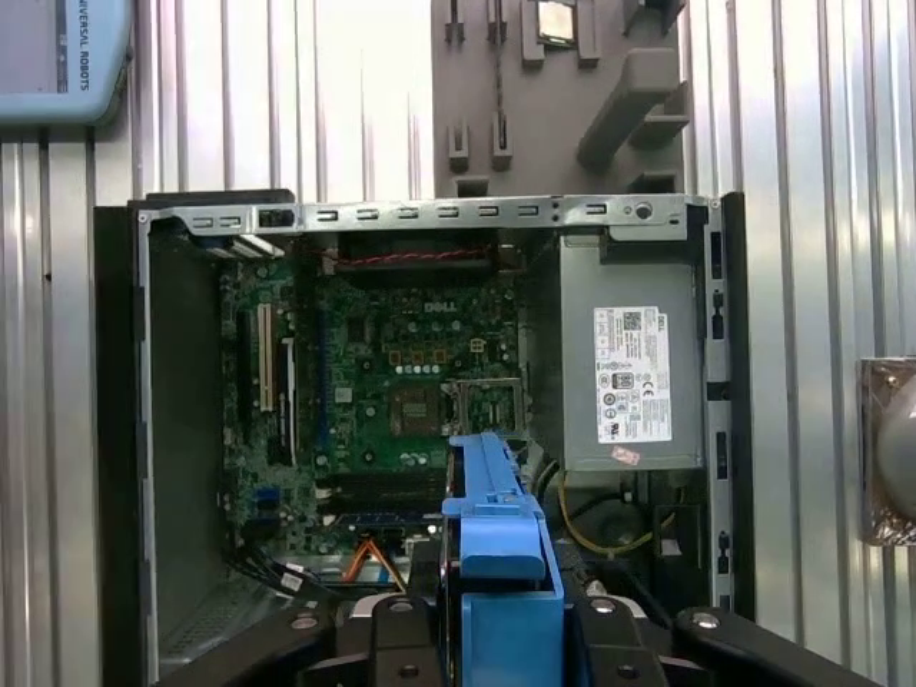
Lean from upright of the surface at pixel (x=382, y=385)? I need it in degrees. Approx. 89°.
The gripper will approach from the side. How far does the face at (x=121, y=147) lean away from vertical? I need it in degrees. Approx. 90°.
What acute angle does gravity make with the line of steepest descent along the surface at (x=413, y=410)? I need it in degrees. Approx. 86°.
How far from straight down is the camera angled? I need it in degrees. Approx. 2°.
